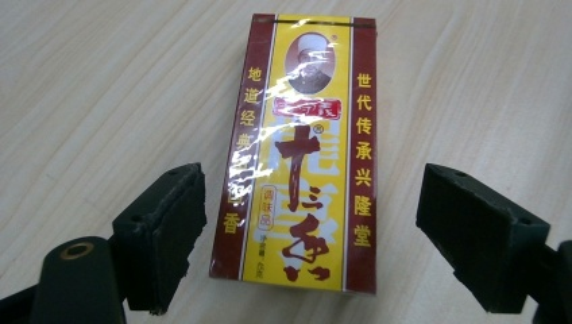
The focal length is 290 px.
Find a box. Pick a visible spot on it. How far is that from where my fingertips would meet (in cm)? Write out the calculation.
Where the fingertips would meet: at (312, 178), depth ≈ 11.2 cm
Box: at (294, 236), depth ≈ 10.6 cm
Ahead = object depth − fingertip depth = 10.6 − 11.2 = -0.6 cm
Right of the fingertips ≈ -0.7 cm
Down from the fingertips ≈ 2.1 cm
Distance = √(ahead² + right² + down²) = √((-0.6)² + (-0.7)² + 2.1²) = 2.3 cm
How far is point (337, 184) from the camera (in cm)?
11.1
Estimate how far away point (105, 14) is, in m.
0.174
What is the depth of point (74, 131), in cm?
15.0
